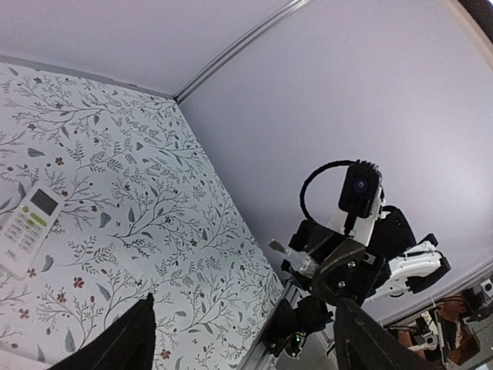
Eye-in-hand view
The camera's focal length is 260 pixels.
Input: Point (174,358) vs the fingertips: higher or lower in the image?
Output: Lower
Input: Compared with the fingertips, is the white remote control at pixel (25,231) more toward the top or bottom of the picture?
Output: Top
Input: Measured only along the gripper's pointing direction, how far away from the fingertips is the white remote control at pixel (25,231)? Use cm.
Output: 13.1 centimeters
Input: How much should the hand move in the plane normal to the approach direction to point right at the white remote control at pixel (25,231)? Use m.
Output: Left: 0.274 meters, then down: 0.075 meters
